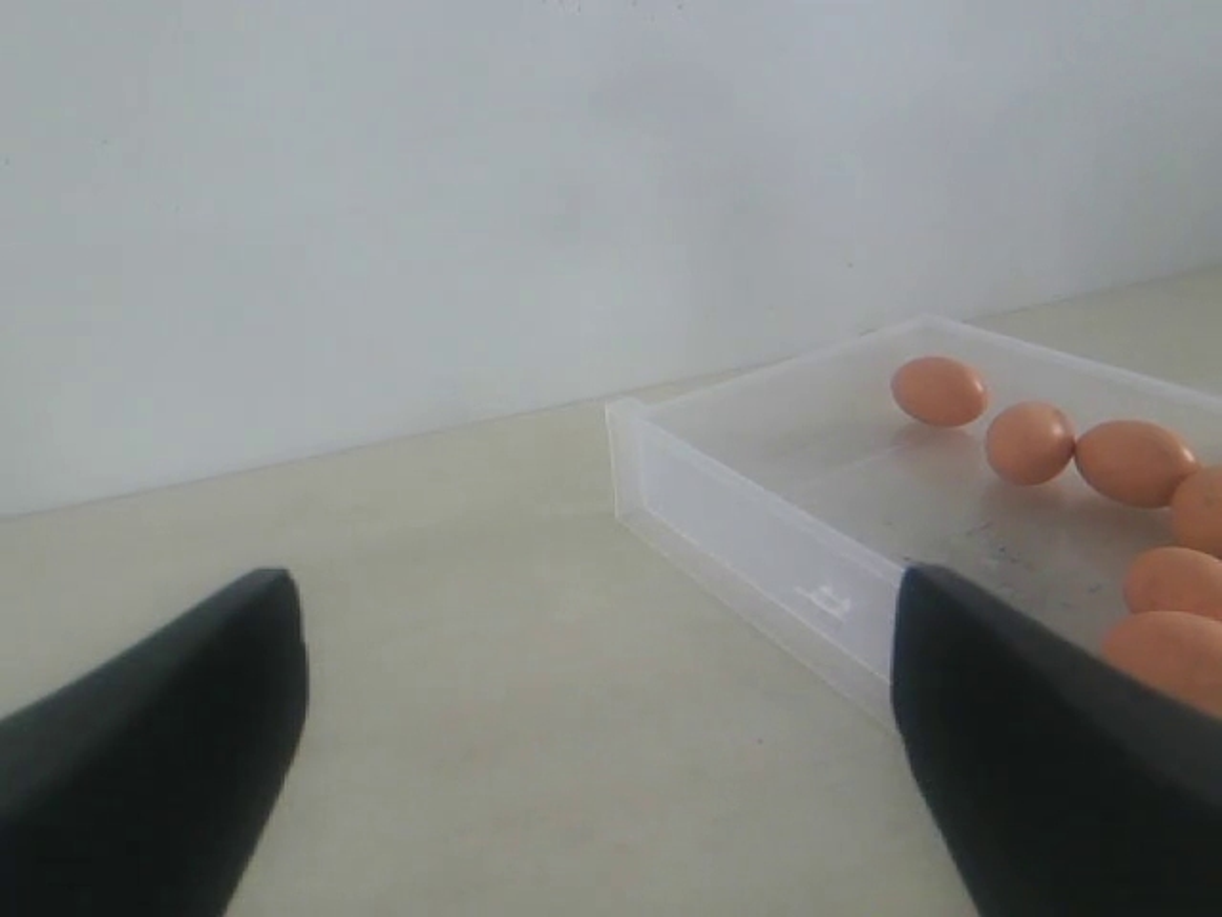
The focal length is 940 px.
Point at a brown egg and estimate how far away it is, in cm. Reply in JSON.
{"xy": [1131, 459], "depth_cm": 45.0}
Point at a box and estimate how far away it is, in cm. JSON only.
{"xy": [816, 447], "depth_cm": 56.6}
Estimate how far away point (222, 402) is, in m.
0.623
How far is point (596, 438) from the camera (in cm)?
64.6
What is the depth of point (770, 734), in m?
0.383
